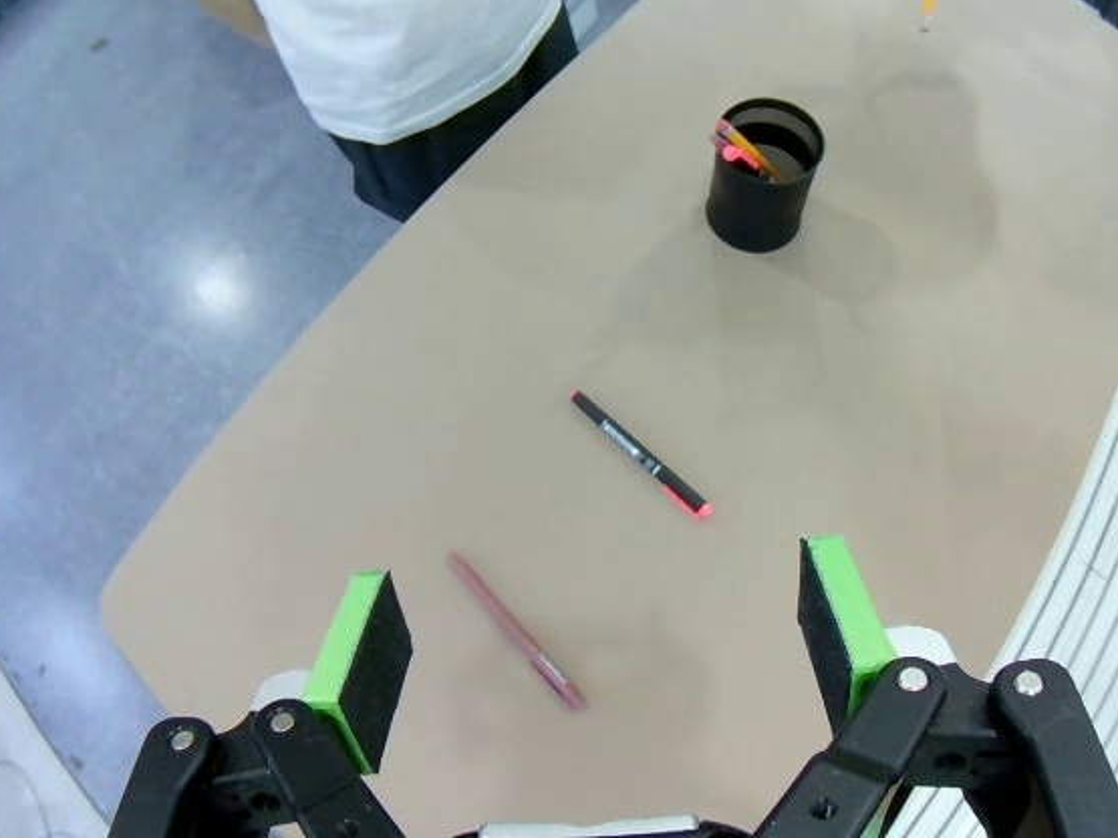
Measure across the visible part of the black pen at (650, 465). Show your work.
Physical span: about 13.5 cm
Edge pixels: (573, 396), (708, 517)
Span in pixels = sqrt((708 - 573)^2 + (517 - 396)^2) = 181 px
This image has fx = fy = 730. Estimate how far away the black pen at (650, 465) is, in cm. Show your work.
Distance = focal length * physical span / span in pixels = 730 * 13.5 / 181 = 54.4 cm
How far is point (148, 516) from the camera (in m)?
1.505
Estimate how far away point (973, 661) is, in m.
0.461
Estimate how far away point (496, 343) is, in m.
0.579
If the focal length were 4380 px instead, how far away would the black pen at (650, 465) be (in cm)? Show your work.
Distance = focal length * physical span / span in pixels = 4380 * 13.5 / 181 = 326.7 cm
